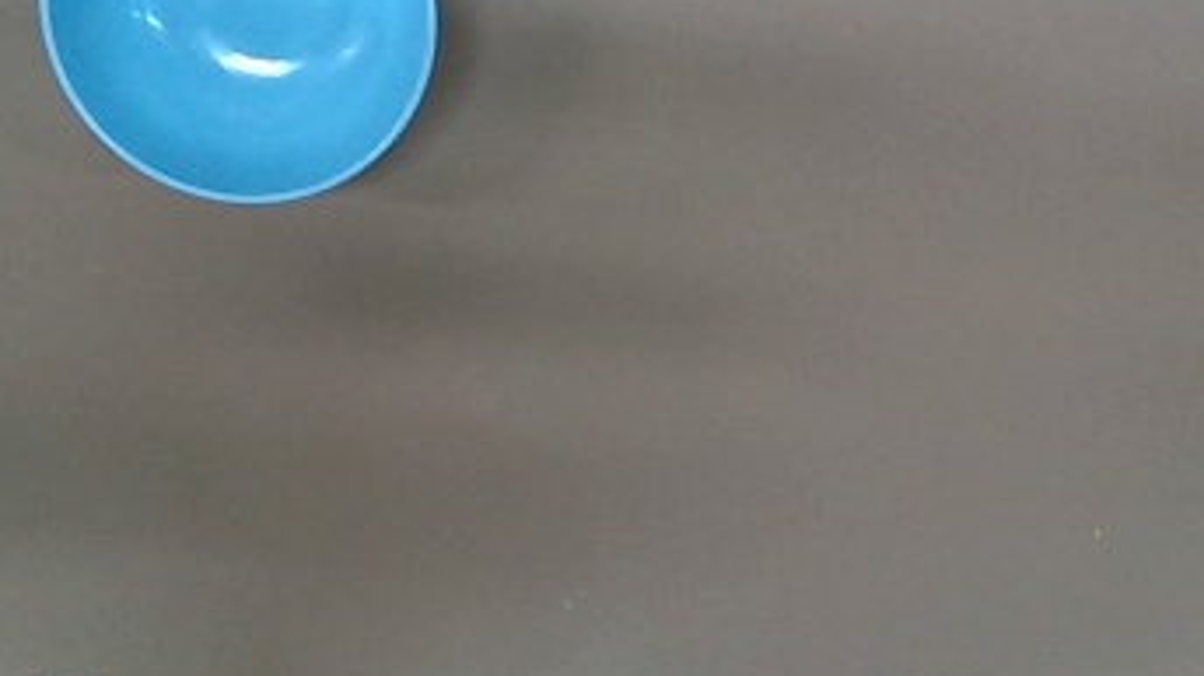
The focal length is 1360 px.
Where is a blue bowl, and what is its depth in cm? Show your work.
Position in the image: (243, 22)
Edge pixels: (43, 8), (435, 8)
Span in pixels = 435 - 43 = 392 px
Real span ≈ 13.3 cm
Distance = focal length · real span / span in pixels = 1360 · 13.3 / 392 = 46.1 cm
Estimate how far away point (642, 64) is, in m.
0.53
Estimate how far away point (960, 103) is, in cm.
54.1
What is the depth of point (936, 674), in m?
0.63
